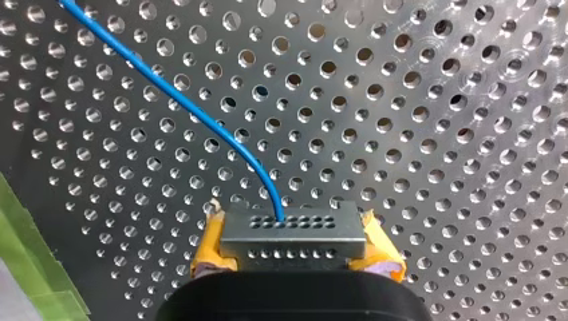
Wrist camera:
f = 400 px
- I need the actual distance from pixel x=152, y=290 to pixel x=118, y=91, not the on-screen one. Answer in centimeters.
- About 14.9 cm.
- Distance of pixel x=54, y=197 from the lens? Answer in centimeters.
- About 27.0 cm.
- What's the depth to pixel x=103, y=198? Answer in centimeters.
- About 26.7 cm.
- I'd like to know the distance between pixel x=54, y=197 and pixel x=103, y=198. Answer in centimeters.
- About 3.4 cm.
